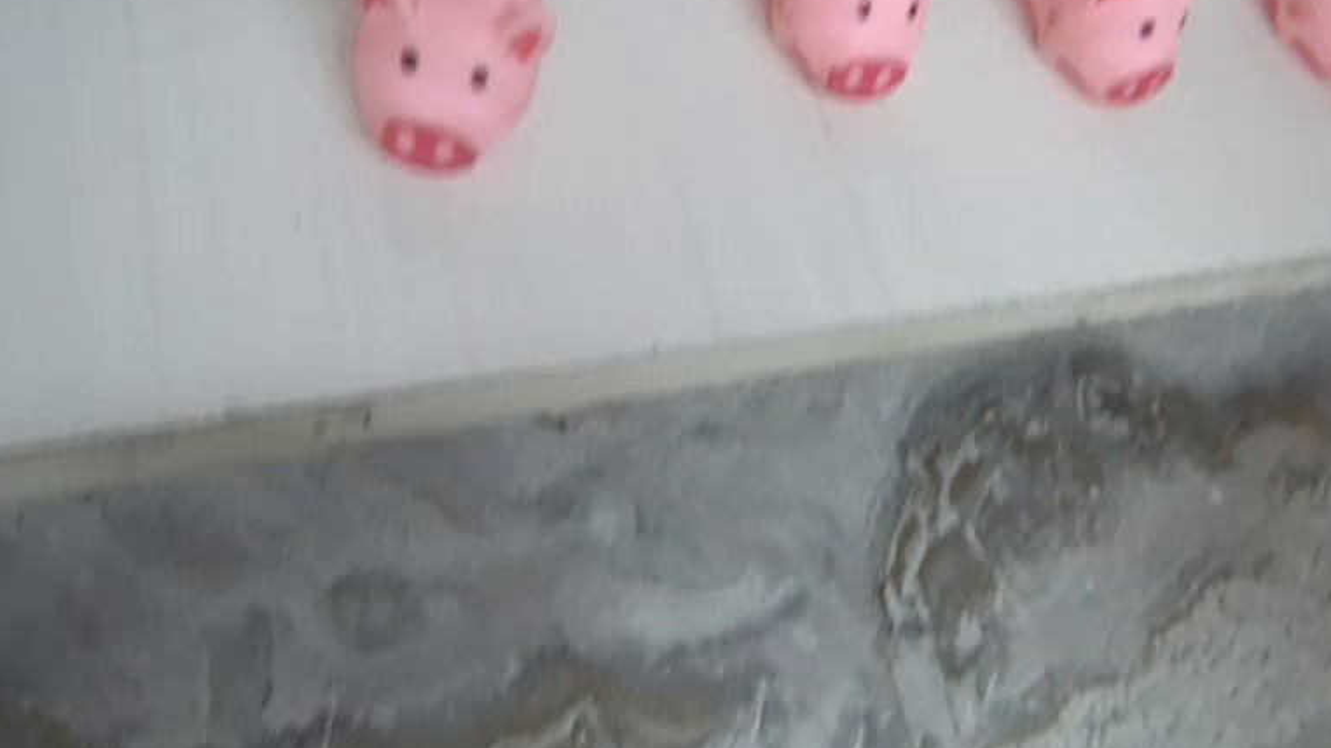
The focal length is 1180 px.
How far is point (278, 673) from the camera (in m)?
0.220
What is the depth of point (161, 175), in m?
0.187
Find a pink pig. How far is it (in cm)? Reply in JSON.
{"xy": [451, 39], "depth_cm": 18.7}
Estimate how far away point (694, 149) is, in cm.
22.2
